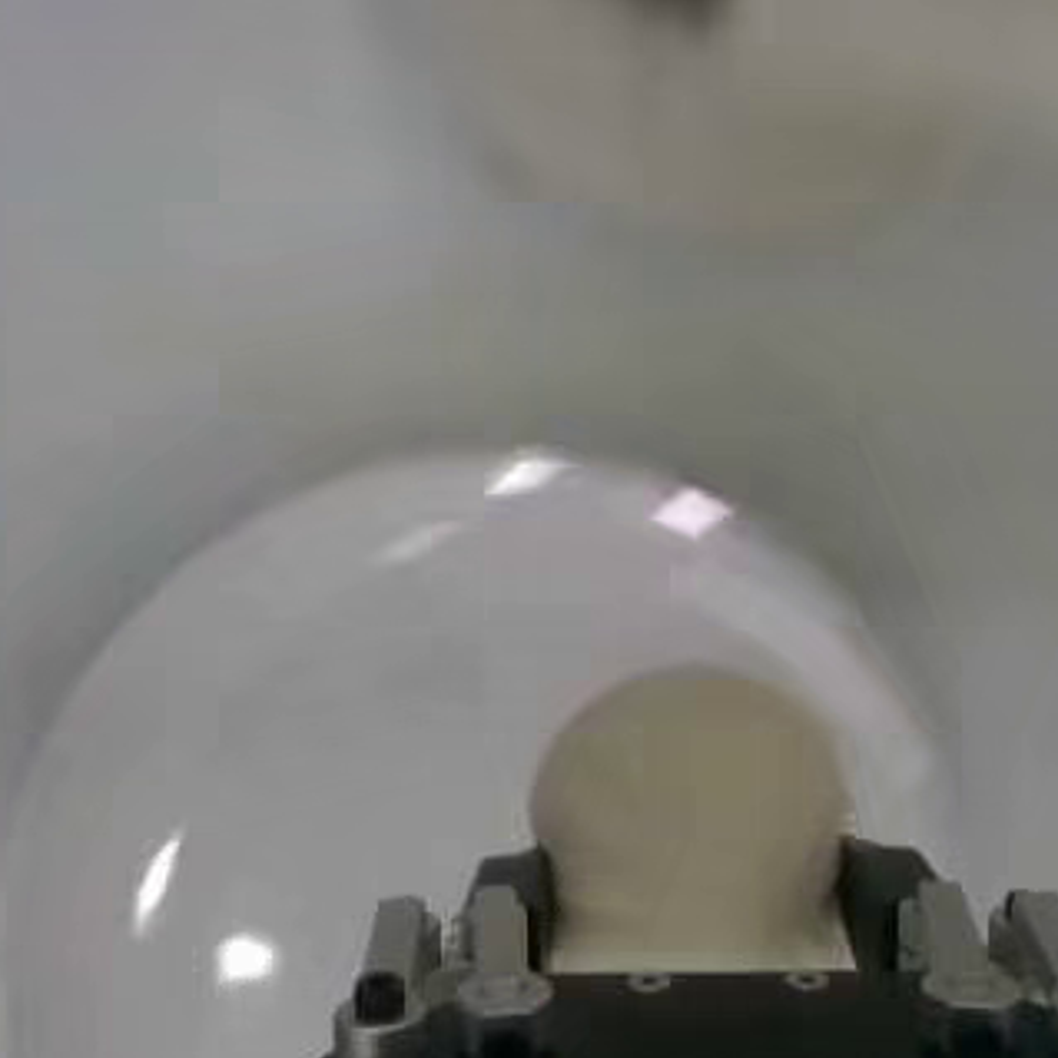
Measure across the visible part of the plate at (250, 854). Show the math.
Actual span ≈ 29.1 cm
Opposite edges: (12, 993), (833, 587)
Span in the image = √((833 − 12)² + (993 − 587)²) = 916 px
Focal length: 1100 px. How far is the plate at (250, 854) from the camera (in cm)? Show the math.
Depth = focal length × actual span / span in the image = 1100 × 29.1 / 916 = 34.9 cm
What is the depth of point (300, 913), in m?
0.363
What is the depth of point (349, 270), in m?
0.374
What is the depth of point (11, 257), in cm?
35.4
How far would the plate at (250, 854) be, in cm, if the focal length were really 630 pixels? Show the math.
Depth = focal length × actual span / span in the image = 630 × 29.1 / 916 = 20.0 cm
